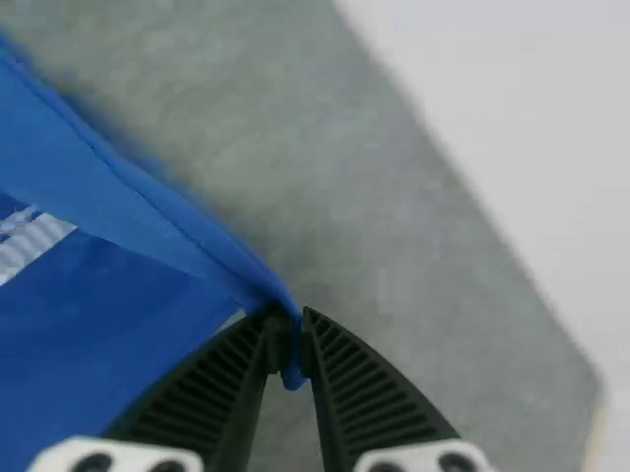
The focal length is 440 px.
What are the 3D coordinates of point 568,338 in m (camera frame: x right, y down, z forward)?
(0.254, 0.107, 0.466)

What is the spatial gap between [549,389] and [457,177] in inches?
9.20

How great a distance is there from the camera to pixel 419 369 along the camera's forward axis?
1.052 feet

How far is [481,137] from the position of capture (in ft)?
1.161

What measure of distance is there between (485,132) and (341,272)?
17.1 cm

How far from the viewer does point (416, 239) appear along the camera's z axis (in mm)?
330

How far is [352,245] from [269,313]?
6.59 inches

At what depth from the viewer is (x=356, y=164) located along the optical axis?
0.986ft

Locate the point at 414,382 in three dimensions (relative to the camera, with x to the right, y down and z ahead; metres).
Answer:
(0.064, 0.104, 0.317)

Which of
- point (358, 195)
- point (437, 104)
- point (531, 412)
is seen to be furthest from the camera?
point (531, 412)

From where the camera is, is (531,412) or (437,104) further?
(531,412)

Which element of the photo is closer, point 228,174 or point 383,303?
point 228,174

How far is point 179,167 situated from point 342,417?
6.74 inches

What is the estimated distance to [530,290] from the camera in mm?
427

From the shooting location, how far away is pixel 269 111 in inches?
10.25

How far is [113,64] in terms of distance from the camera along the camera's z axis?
0.209m

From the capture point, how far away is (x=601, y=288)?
0.405 meters

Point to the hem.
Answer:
(129, 211)
